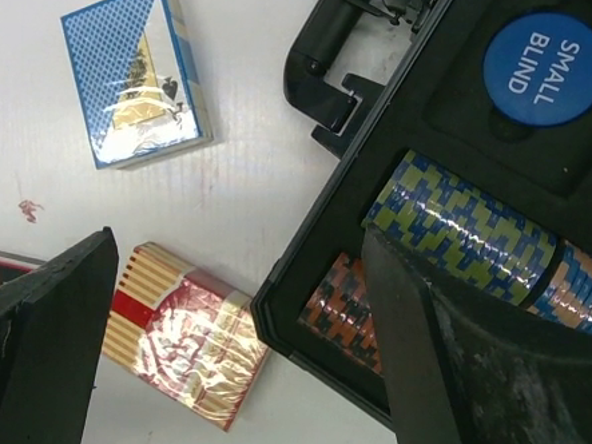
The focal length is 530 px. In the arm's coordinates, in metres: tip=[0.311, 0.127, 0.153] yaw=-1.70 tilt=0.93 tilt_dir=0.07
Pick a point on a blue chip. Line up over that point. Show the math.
Blue chip: at (545, 68)
Where the gripper would land: (297, 224)
Gap right in the picture ≈ 0.106 m
Gap up in the picture ≈ 0.066 m
Picture right, in the arm's axes = (cos(yaw), sin(yaw)) = (cos(-1.70), sin(-1.70)) = (-0.129, -0.992)
Picture up, in the arm's axes = (-sin(yaw), cos(yaw)) = (0.992, -0.129)
Move = gap right · picture right + gap up · picture up = 0.106 · (-0.129, -0.992) + 0.066 · (0.992, -0.129) = (0.052, -0.114) m
Target = tip + move = (0.311, 0.127) + (0.052, -0.114) = (0.363, 0.013) m
Length of the move = √(0.052² + (-0.114)²) = 0.125 m
Lined up before the move (within 0.02 m)? 0.125 ≥ 0.02, so no
